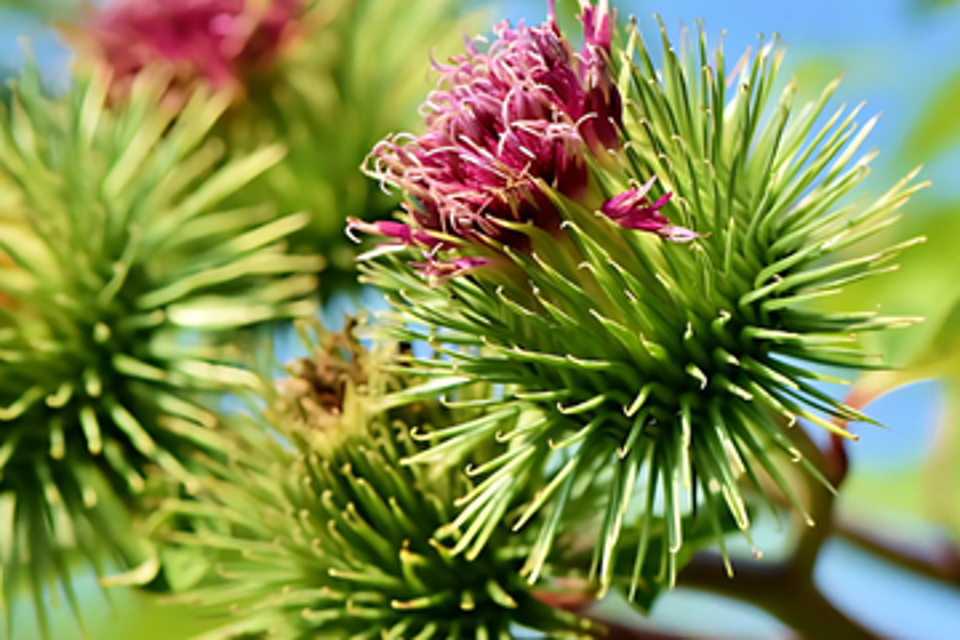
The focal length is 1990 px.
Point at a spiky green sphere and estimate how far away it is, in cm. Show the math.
Pixel: (652, 313)
Edges: (486, 553), (828, 94)
Apparent span = sqrt((828 - 486)**2 + (553 - 94)**2) = 572 px
Actual span ~ 3.1 cm
Distance = focal length * actual span / apparent span = 1990 * 3.1 / 572 = 10.8 cm
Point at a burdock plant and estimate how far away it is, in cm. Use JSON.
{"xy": [6, 324], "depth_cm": 13.2}
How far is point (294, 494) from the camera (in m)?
0.12
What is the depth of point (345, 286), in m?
0.15
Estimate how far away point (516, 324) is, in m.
0.11
